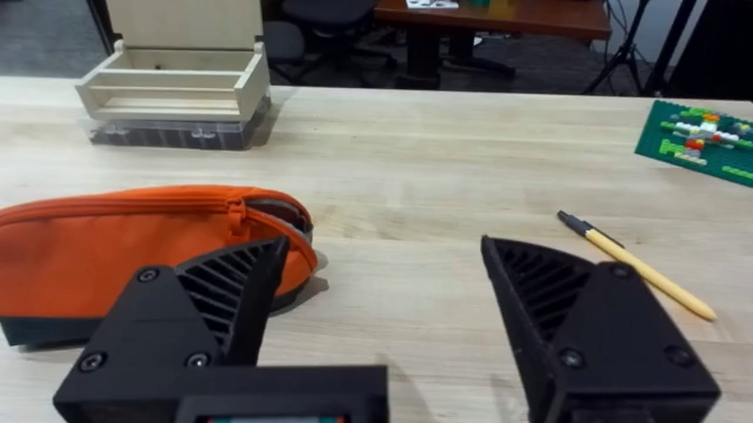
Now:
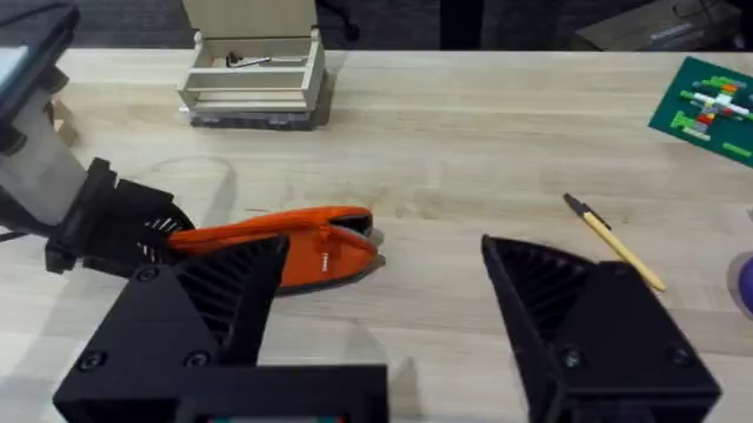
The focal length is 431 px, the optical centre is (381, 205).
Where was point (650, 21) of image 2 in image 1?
hidden
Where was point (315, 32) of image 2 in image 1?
[260, 44]
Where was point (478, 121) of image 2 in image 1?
[444, 146]
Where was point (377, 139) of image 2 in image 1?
[324, 159]
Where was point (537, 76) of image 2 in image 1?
[505, 111]
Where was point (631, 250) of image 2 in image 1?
[656, 272]
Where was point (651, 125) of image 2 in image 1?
[637, 152]
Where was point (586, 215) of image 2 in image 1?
[589, 233]
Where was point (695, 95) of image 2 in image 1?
[678, 125]
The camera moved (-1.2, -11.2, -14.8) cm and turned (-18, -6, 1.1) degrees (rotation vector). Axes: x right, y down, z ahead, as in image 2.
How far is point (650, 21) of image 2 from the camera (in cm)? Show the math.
Same point in image 1: hidden, so can't triangulate
Estimated depth ~ 183.4 cm
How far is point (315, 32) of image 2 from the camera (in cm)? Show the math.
Same point in image 1: (260, 44)
Lens distortion: small
Without the rotation = (260, 44) rotated by (18, 6, -1.1) degrees = (285, -128)
Parallax in y = -128 - 32 = -160 px
Pixels from centre = -128 - 205 = -333 px
Depth = (focal length * move down - pixels from centre * move ahead) / parallax = (431 * (-11.2) - (-333) * (-14.8)) / (-160) = (-4827.2 - 4928.4) / (-160) = -9755.6 / (-160) = 61.0 cm
